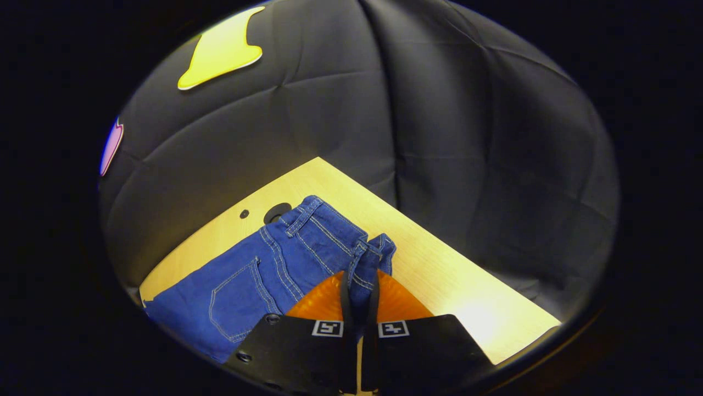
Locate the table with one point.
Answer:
[439, 274]

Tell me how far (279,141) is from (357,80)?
23.9 centimetres

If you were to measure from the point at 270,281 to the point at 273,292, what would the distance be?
15 mm

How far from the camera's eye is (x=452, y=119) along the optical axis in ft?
1.063

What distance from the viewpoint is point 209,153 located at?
22.9 centimetres

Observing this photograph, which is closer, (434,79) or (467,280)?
(467,280)

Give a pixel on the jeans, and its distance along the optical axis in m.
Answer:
(247, 286), 0.151 m

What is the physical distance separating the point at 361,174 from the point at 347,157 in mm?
72

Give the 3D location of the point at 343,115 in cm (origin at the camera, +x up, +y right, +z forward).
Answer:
(23.4, -2.1, 36.9)

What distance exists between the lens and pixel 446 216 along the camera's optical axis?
501 millimetres

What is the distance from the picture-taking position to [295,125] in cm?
31.8

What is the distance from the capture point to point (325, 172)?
33.8cm

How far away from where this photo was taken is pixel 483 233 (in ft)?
1.454

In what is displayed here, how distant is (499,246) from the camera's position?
1.343 feet

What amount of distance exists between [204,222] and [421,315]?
43.2 cm

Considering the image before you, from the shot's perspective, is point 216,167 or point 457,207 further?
point 457,207

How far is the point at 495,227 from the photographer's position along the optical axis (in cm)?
39.8

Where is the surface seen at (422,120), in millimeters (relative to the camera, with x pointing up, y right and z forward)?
(233, 175, 374)

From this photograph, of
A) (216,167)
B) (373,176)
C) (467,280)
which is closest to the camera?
(467,280)
